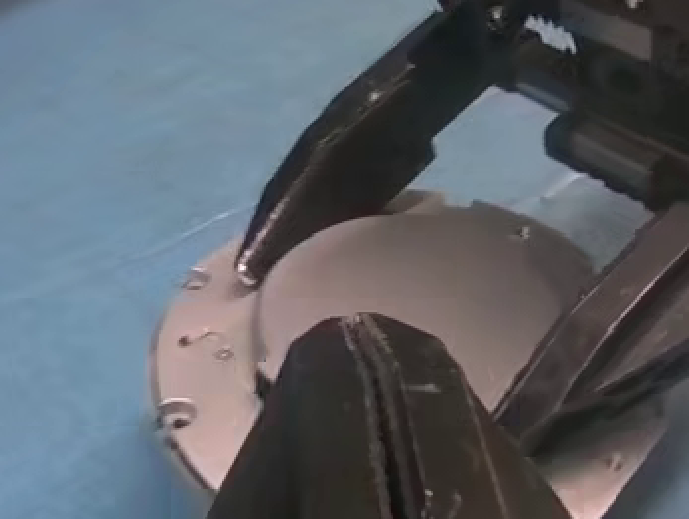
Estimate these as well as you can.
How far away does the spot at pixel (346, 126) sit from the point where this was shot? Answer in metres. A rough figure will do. around 0.17 m
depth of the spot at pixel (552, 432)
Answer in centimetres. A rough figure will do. around 13 cm
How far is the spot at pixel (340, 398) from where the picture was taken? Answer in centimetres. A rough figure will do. around 8 cm
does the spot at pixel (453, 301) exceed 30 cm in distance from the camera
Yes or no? no
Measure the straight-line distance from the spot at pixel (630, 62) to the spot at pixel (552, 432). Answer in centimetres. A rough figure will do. around 8 cm
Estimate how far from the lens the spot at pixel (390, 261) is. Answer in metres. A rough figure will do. around 0.17 m
